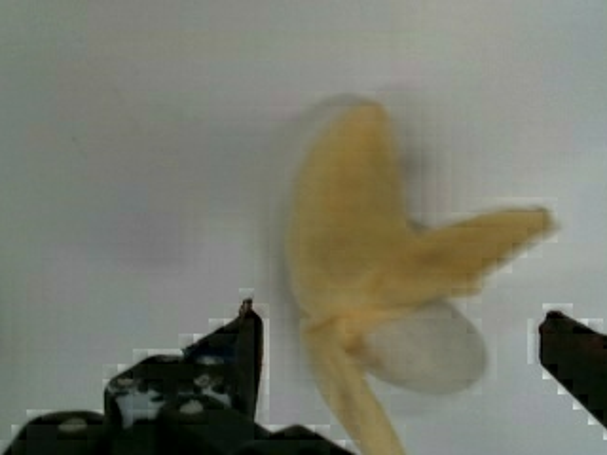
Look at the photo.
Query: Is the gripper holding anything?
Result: No, the gripper's jaws are open and not holding anything.
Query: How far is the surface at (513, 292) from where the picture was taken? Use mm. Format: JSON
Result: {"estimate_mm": 229}
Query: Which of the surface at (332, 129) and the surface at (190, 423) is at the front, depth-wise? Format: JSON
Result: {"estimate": "surface at (190, 423)"}
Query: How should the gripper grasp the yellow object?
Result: Gently, around its thick part
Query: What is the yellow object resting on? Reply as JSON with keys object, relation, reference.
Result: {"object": "yellow object", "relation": "on", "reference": "pale flat surface"}
